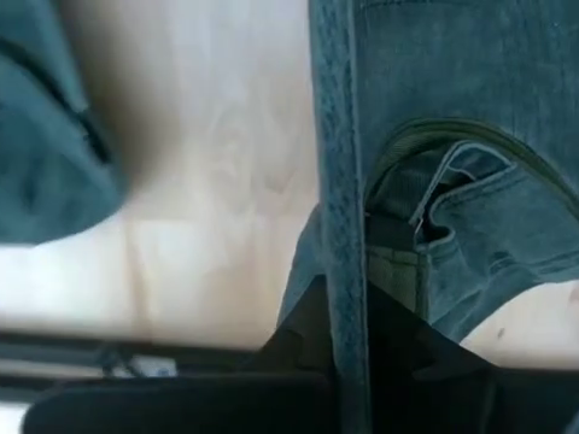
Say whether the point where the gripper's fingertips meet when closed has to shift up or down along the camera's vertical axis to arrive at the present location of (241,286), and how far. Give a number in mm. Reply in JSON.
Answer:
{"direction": "down", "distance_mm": 33}

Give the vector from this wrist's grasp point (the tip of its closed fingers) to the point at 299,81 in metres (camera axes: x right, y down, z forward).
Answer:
(-0.006, -0.101, 0.125)

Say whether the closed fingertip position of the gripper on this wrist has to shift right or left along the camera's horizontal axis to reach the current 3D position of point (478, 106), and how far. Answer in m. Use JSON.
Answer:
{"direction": "right", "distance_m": 0.087}

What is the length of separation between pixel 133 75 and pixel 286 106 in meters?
0.097

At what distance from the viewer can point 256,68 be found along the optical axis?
0.766 feet

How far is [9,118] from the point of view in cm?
25.0

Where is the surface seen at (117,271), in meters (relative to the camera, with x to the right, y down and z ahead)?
(-0.135, 0.043, 0.308)

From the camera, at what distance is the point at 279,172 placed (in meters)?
0.259

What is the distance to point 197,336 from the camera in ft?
1.073

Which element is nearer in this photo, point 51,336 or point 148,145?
point 148,145

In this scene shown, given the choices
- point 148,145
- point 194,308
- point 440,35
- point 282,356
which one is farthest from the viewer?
point 194,308

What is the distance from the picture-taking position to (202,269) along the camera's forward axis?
29.8cm

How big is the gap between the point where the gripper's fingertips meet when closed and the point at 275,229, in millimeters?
170

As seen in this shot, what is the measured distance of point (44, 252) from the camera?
1.013ft

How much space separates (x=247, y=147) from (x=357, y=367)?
0.664 feet

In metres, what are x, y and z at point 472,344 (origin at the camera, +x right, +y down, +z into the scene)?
(0.143, 0.100, 0.301)

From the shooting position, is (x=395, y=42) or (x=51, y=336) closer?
(x=395, y=42)

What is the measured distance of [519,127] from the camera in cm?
20.4

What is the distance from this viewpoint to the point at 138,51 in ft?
0.776

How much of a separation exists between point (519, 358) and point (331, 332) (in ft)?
1.000

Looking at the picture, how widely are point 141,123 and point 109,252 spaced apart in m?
0.107

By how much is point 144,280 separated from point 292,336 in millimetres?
266

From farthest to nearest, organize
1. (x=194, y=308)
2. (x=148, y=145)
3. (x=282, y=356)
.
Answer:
(x=194, y=308) > (x=148, y=145) > (x=282, y=356)

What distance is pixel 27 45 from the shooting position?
9.00 inches

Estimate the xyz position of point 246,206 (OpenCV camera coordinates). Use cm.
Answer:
(-3.0, -0.7, 27.2)

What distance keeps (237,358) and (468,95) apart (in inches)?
9.90

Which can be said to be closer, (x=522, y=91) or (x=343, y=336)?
(x=343, y=336)
